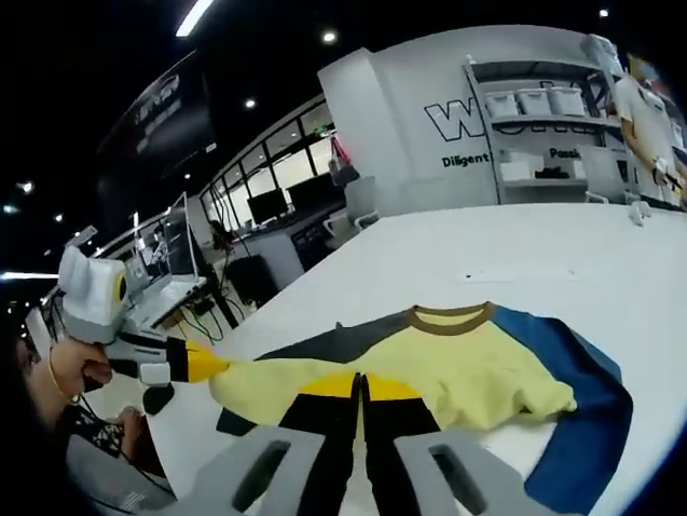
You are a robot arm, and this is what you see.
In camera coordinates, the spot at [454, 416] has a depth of 16.3cm.
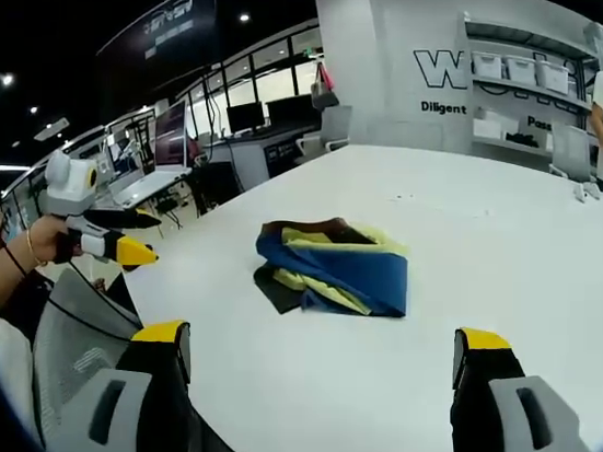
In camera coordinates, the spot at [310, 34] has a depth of 275.2cm.
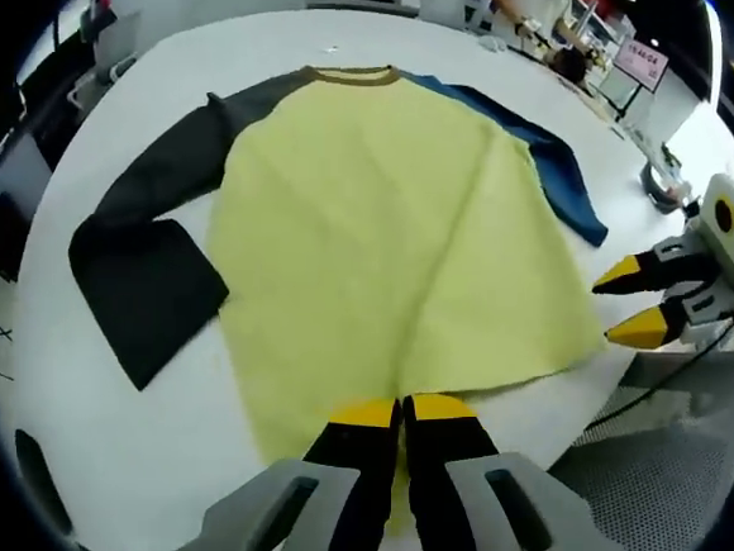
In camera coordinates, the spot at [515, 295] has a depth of 16.7cm.
